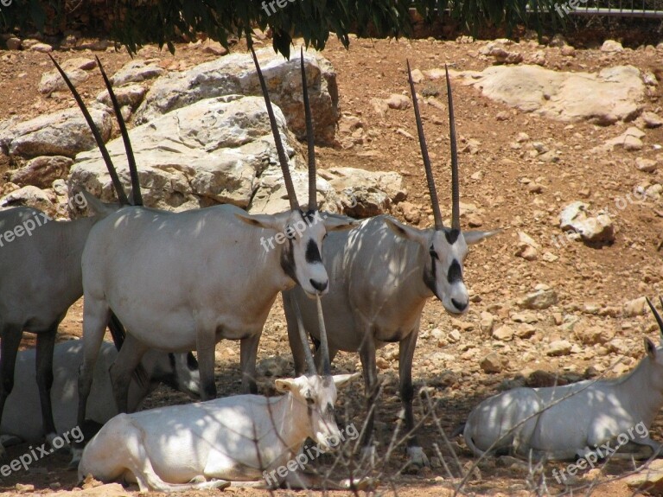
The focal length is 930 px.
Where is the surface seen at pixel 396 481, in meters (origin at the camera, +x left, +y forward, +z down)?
(-0.41, 5.86, 1.47)

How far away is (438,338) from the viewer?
9680 millimetres

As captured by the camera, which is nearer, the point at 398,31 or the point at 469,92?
the point at 398,31

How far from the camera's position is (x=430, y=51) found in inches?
623

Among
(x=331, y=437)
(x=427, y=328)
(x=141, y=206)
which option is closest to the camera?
(x=331, y=437)

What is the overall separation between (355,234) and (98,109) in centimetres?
687

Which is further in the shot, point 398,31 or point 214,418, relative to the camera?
point 398,31

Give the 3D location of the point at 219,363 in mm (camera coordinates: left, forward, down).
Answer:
(1137, 9492, 1173)

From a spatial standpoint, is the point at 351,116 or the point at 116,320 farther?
the point at 351,116

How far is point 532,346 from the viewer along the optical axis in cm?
947

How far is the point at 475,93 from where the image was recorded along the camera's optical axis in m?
14.5

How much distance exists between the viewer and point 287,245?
639cm

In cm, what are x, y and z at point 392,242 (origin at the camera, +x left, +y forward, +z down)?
(-48, 722, -5)

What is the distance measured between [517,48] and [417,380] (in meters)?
8.44

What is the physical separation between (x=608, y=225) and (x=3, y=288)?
23.3ft

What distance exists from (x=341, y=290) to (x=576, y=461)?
7.15ft

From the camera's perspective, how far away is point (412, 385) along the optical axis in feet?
25.9

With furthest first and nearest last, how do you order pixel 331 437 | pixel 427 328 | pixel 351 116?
pixel 351 116 → pixel 427 328 → pixel 331 437

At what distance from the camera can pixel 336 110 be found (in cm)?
1342

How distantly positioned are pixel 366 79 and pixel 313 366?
963 cm

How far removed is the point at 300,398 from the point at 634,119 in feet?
31.9

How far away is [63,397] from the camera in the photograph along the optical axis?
26.5 feet

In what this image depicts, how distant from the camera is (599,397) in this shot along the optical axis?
723cm
